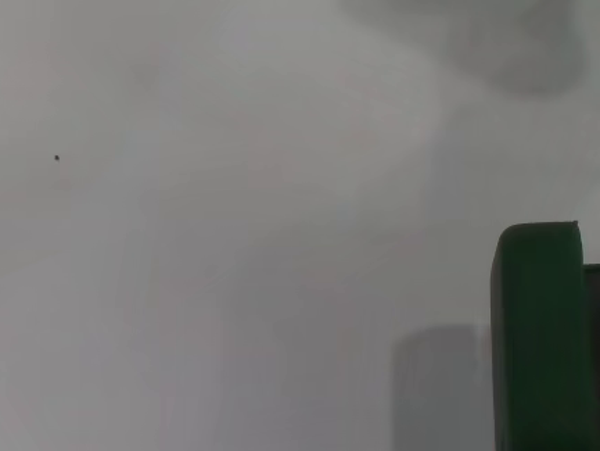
the surface at (417, 14) z distance from camera (m): 0.34
deeper of the surface at (20, 45) and the surface at (514, 90): surface at (20, 45)
sensor-to-surface at (358, 237) distance (m): 0.33
farther one between the surface at (132, 210) and the surface at (595, 199): surface at (132, 210)
the surface at (417, 14) ↔ the surface at (20, 45) distance (m): 0.19
camera depth of the surface at (512, 83) (m): 0.32
